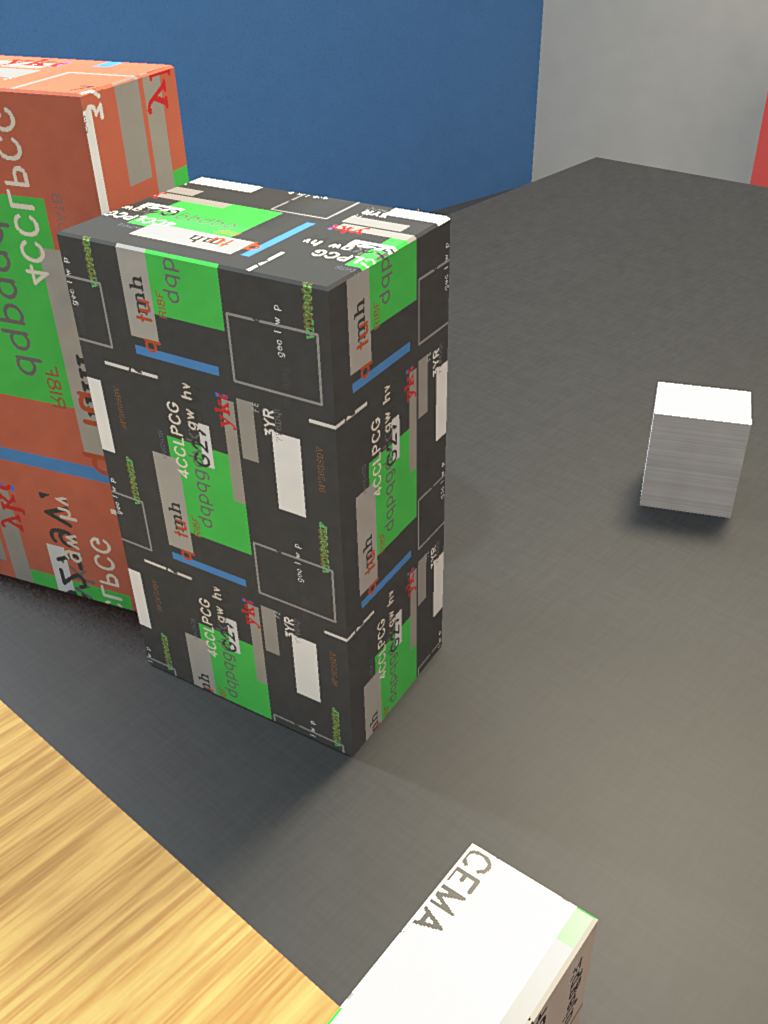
How far from the camera would you say the box at (x=274, y=440) is? Tell me briefly. Answer: 0.272 m from the camera.
For my depth test, please say which of pixel (x=378, y=141) and the block at (x=696, y=449) is the farther object. Tell me briefly. Answer: Pixel (x=378, y=141) is further.
I need the depth offset of pixel (x=683, y=409) relative to pixel (x=509, y=961), please. Tell me briefly. Answer: Roughly 0.252 m farther from the camera.
